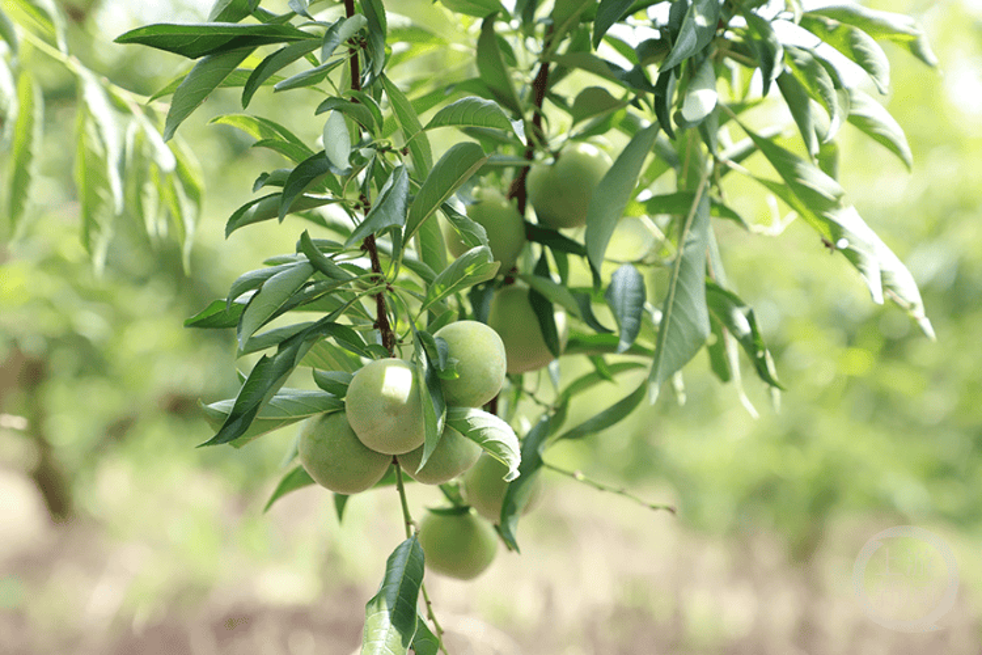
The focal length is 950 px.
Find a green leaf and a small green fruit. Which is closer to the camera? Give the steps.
Green leaf: at (684, 299), depth ≈ 43.5 cm
Small green fruit: at (386, 406), depth ≈ 37.1 cm
Depths: 37.1 < 43.5
Closer: small green fruit
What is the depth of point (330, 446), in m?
0.395
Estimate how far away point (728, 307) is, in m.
0.488
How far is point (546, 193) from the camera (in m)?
0.502
